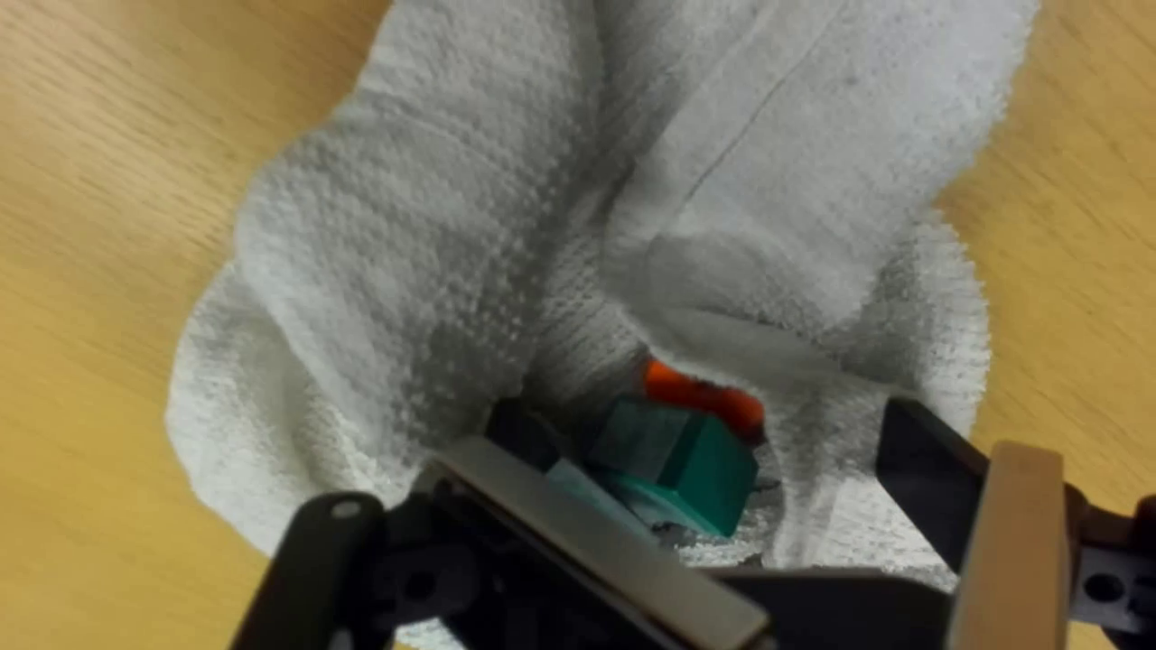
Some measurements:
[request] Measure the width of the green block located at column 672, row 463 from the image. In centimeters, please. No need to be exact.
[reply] I'd say 3 cm.
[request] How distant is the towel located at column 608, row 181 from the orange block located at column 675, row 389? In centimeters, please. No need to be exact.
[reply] I get 6 cm.
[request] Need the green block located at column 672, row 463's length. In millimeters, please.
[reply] Estimated 44 mm.
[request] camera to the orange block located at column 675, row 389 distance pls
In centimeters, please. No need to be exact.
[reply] Close to 18 cm.
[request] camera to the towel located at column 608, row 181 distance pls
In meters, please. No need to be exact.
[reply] About 0.16 m from the camera.
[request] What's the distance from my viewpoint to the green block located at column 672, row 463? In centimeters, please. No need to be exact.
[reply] About 16 cm from the camera.
